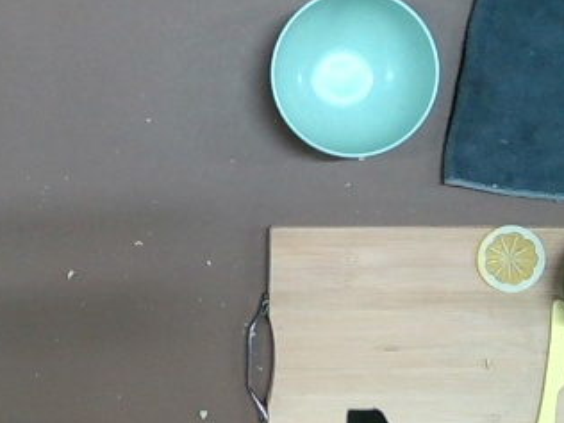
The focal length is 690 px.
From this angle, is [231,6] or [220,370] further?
[220,370]

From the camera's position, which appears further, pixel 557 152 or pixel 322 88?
pixel 557 152

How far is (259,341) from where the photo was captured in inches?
24.39

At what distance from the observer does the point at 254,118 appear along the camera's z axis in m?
0.60

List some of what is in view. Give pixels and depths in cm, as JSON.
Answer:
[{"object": "cutting board", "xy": [438, 356], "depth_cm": 63.3}]

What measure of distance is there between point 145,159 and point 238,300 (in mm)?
149

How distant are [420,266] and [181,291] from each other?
0.685 feet

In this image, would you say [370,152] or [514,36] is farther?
[514,36]

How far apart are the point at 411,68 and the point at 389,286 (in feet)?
0.61

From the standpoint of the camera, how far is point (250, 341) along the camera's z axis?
0.62 m

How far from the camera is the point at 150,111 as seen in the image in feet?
1.92

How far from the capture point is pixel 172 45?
58.2 cm

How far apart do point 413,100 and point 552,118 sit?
0.14m

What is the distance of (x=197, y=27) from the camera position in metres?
0.58

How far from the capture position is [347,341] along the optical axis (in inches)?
24.49

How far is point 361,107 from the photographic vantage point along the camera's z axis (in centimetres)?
59.4

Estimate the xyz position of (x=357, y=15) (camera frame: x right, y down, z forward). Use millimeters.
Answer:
(61, -161, 569)

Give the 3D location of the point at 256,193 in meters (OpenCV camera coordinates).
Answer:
(-0.024, -0.016, 0.606)
